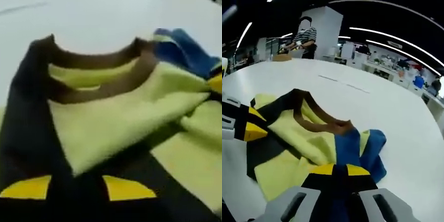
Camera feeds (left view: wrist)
Tell me the distance between the point at column 180, row 209 and the garment @ column 99, row 127.
=> about 8.2 cm
I'd like to know the distance between the point at column 8, row 9 and the point at column 97, row 94.
=> about 33.5 cm
Looking at this photo, what's the depth of the point at column 139, row 61?
=> about 20.9 cm
Is the garment @ column 99, row 127 more than 30 cm from where the picture was taken?
=> no
Depth difference? the point at column 97, row 94 vs. the point at column 217, row 214.
=> about 5.3 cm
What's farther from the viewpoint: the point at column 8, row 9 or the point at column 58, row 133?
=> the point at column 8, row 9
Relative to the camera, is the point at column 180, row 209 nearer than the point at column 125, row 163?
=> yes
